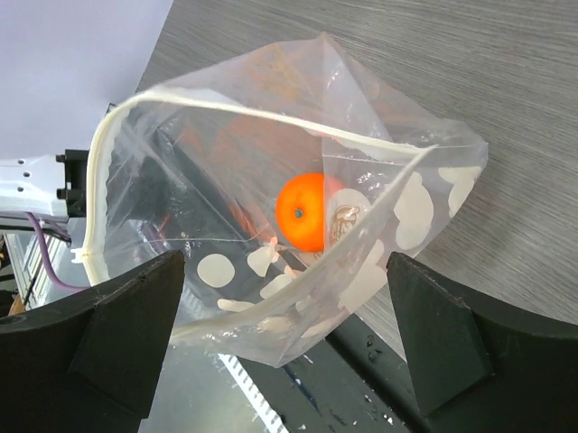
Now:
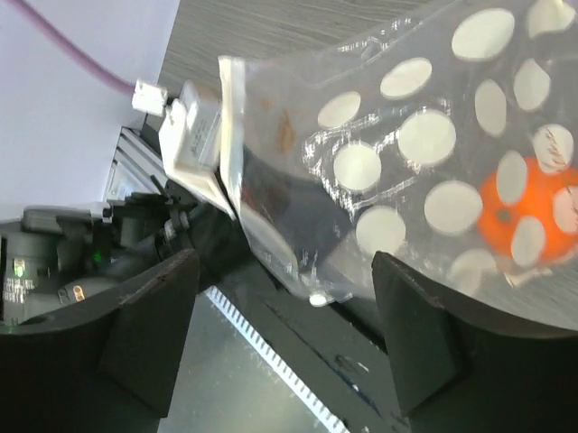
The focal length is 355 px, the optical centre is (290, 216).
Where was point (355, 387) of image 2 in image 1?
[298, 381]
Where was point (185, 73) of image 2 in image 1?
[175, 53]
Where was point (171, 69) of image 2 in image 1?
[163, 48]
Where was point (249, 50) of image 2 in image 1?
[237, 33]
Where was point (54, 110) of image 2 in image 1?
[41, 75]
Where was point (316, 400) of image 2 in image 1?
[257, 393]
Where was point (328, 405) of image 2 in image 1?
[268, 399]
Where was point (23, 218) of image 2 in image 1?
moved
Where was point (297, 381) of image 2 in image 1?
[241, 372]
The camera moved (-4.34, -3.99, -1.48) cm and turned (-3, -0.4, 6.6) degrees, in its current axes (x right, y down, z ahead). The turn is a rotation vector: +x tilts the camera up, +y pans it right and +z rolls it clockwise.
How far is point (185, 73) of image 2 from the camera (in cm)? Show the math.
Match in image 1: (175, 53)
Lens distortion: small
With the camera's turn undone = (175, 53) rotated by (3, 0.4, -6.6) degrees = (155, 45)
Disparity in x = 155 - 185 = -30 px
Pixels from centre = 155 - 290 = -135 px
Depth = (focal length * move right - pixels from centre * move ahead) / disparity = (355 * (-4.34) - (-135) * (-1.48)) / (-30) = (-1540.7 - 199.8) / (-30) = -1740.5 / (-30) = 58.0 cm
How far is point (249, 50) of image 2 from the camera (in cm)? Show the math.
Match in image 1: (237, 33)
Lens distortion: small
With the camera's turn undone = (237, 33) rotated by (3, 0.4, -6.6) degrees = (216, 17)
Disparity in x = 216 - 249 = -33 px
Pixels from centre = 216 - 290 = -74 px
Depth = (focal length * move right - pixels from centre * move ahead) / disparity = (355 * (-4.34) - (-74) * (-1.48)) / (-33) = (-1540.7 - 109.52) / (-33) = -1650.22 / (-33) = 50.0 cm
